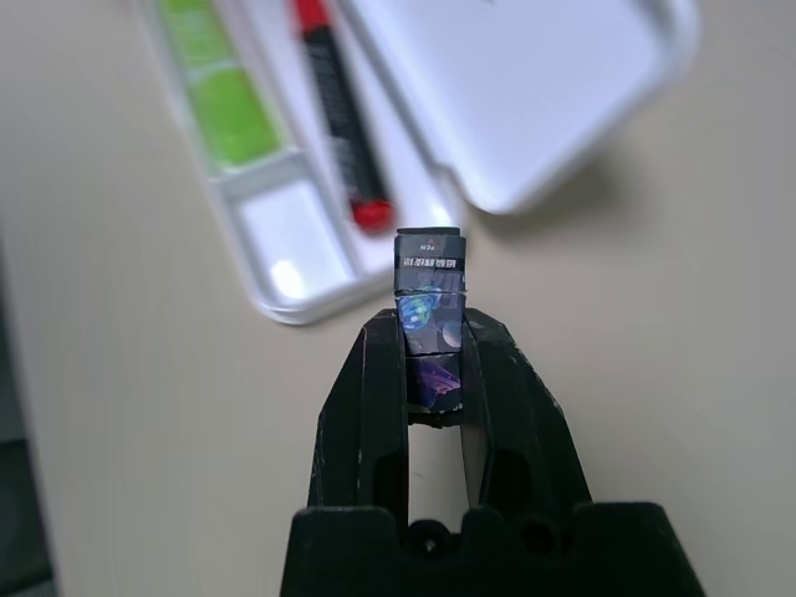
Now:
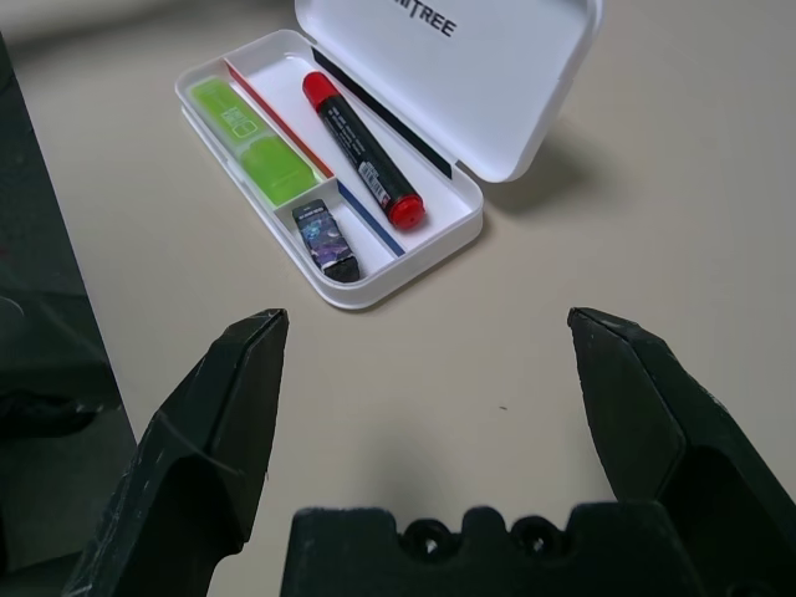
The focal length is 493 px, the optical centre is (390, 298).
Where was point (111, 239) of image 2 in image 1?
[27, 160]
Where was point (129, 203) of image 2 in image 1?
[56, 114]
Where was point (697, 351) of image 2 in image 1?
[640, 459]
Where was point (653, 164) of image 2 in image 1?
[676, 213]
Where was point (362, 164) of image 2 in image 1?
[338, 140]
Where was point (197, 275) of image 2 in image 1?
[121, 234]
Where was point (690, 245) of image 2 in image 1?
[680, 330]
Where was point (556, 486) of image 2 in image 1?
hidden
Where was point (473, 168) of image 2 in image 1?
[465, 182]
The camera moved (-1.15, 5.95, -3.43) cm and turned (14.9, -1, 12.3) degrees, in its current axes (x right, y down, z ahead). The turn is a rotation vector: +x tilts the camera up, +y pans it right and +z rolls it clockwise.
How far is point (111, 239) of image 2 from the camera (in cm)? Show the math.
Same point in image 1: (27, 160)
Lens distortion: small
Without the rotation = (27, 160) rotated by (-14.9, 1, -12.3) degrees = (39, 368)
Disparity in y = 368 − 239 = 129 px
Pixels from centre = 368 − 298 = 70 px
Depth = (focal length × move down − pixels from centre × move ahead) ÷ disparity = (493 × 5.95 − 70 × (-3.43)) ÷ 129 = (2933.35 − (-240.1)) ÷ 129 = 3173.45 ÷ 129 = 24.6 cm
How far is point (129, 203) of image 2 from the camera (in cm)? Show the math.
Same point in image 1: (56, 114)
Lens distortion: small
Without the rotation = (56, 114) rotated by (-14.9, 1, -12.3) degrees = (65, 319)
Disparity in y = 319 − 203 = 116 px
Pixels from centre = 319 − 298 = 21 px
Depth = (focal length × move down − pixels from centre × move ahead) ÷ disparity = (493 × 5.95 − 21 × (-3.43)) ÷ 116 = (2933.35 − (-72.03)) ÷ 116 = 3005.38 ÷ 116 = 25.9 cm
